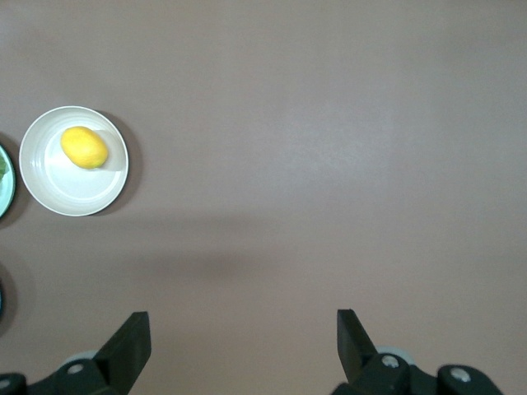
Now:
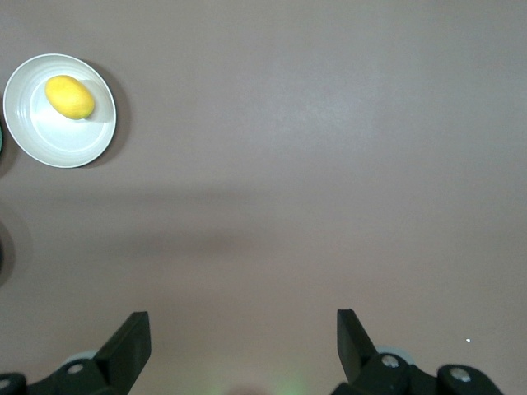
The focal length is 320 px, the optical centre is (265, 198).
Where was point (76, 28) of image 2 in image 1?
[95, 81]
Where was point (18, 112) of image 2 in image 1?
[33, 162]
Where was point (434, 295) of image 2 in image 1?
[458, 355]
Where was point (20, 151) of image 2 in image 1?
[31, 200]
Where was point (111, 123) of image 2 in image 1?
[123, 171]
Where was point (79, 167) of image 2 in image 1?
[90, 215]
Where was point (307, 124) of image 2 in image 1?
[320, 174]
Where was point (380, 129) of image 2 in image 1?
[394, 179]
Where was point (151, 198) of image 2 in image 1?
[160, 248]
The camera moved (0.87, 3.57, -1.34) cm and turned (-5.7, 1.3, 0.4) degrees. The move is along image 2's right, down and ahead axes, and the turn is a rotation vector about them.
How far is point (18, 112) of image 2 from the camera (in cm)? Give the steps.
Match in image 1: (33, 162)
Lens distortion: small
Corrected for the turn = (33, 162) rotated by (5.7, -1.3, -0.4) degrees = (17, 130)
Shift in y = 130 − 112 = 18 px
Pixels from centre = 130 − 198 = -68 px
Depth = (focal length × move down − pixels from centre × move ahead) / shift = (320 × 3.57 − (-68) × (-1.34)) / 18 = (1142.4 − 91.12) / 18 = 1051.28 / 18 = 58.4 cm
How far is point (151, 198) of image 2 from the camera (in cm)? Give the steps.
Match in image 1: (160, 248)
Lens distortion: small
Corrected for the turn = (160, 248) rotated by (5.7, -1.3, -0.4) degrees = (153, 217)
Shift in y = 217 − 198 = 19 px
Pixels from centre = 217 − 198 = 19 px
Depth = (focal length × move down − pixels from centre × move ahead) / shift = (320 × 3.57 − 19 × (-1.34)) / 19 = (1142.4 − (-25.46)) / 19 = 1167.86 / 19 = 61.5 cm
